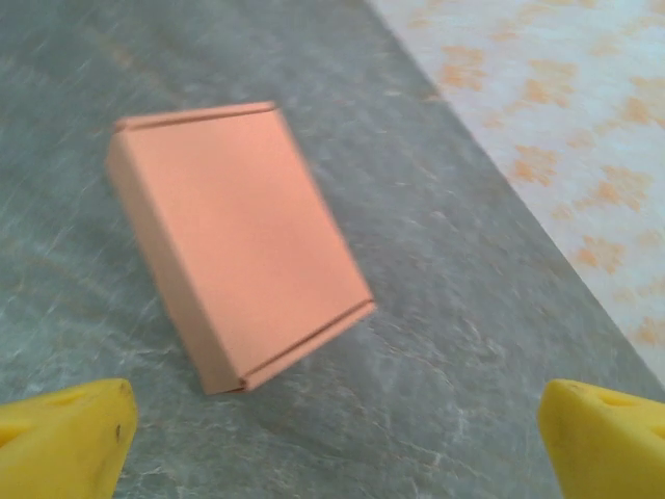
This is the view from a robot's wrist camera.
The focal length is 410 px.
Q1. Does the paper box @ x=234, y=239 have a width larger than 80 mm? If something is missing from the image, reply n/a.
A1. Yes.

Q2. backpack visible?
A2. No.

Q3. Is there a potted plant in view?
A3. No.

